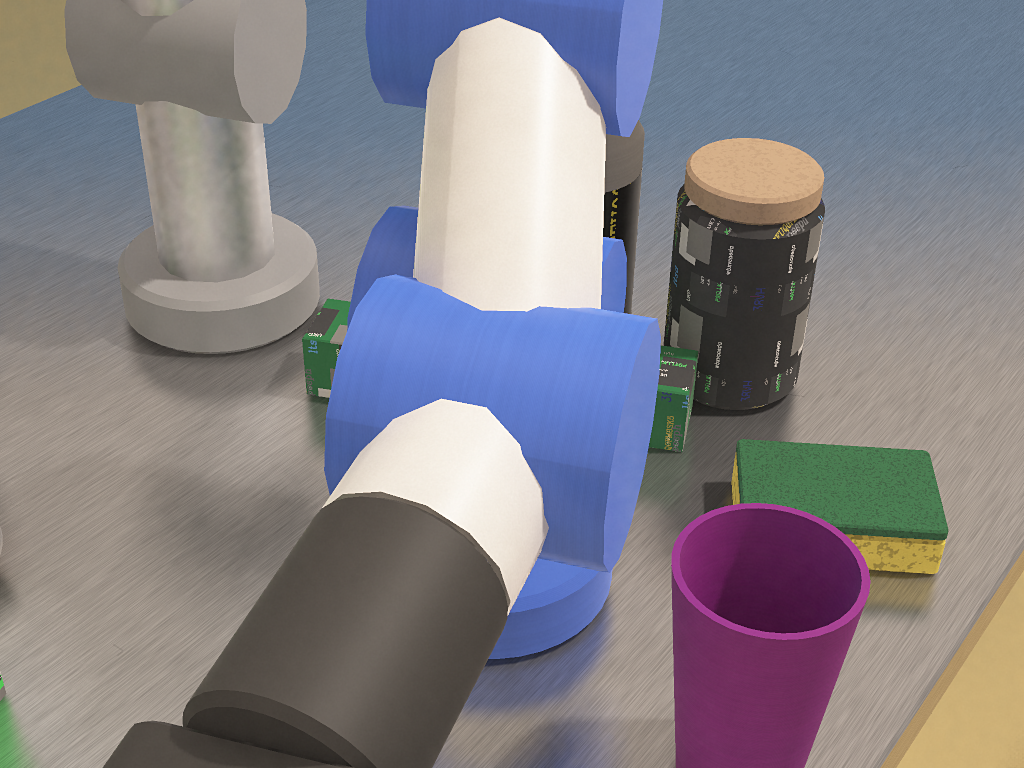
Prompt: Say the depth of the cup @ (752,672).
a. 14 inches b. 19 inches
Response: b

Prompt: Compute the depth of the spot at (380,739) in camera coordinates.
a. 15 inches b. 24 inches
Response: a

Prompt: Could you figure out which of the spot at (1018,763) and the sponge @ (852,496) is farther away?
a. the spot at (1018,763) b. the sponge @ (852,496)
Response: a

